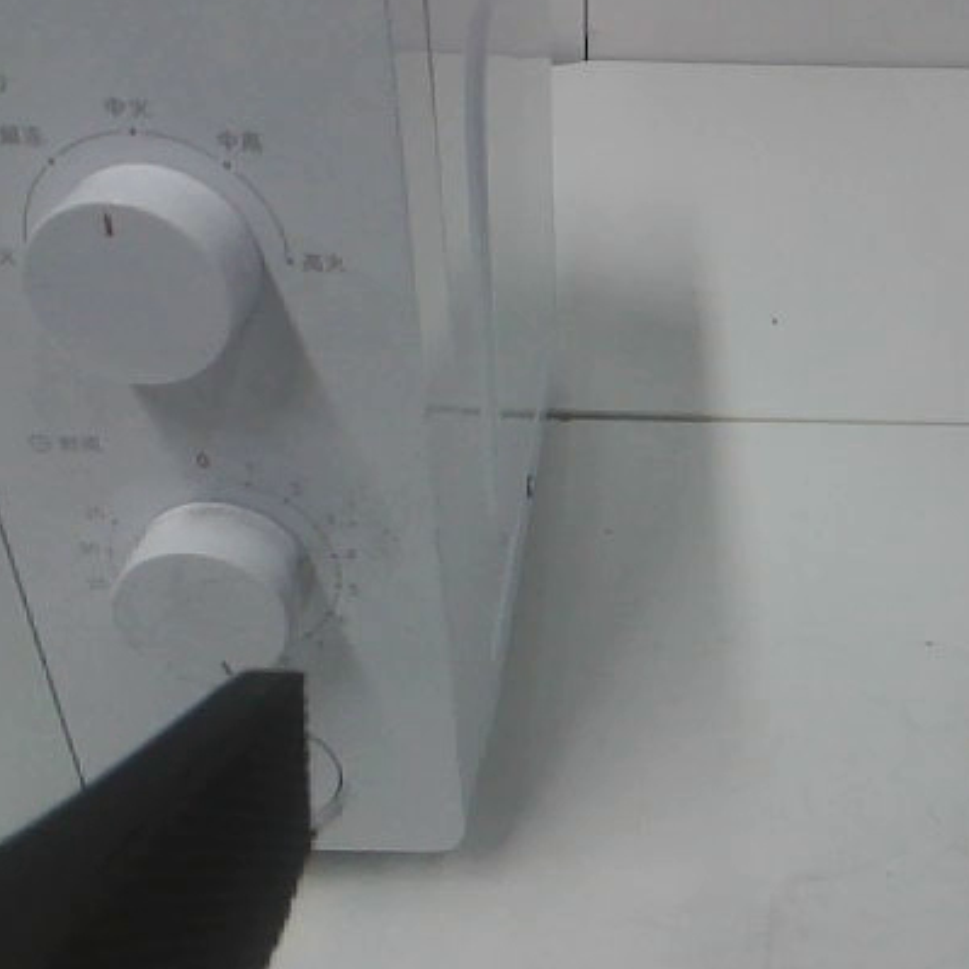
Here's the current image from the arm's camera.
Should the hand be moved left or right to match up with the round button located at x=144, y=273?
left
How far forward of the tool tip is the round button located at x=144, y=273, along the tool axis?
117 mm more.
